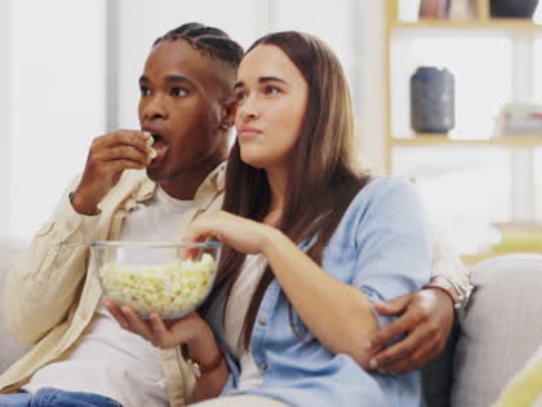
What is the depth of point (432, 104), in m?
3.326
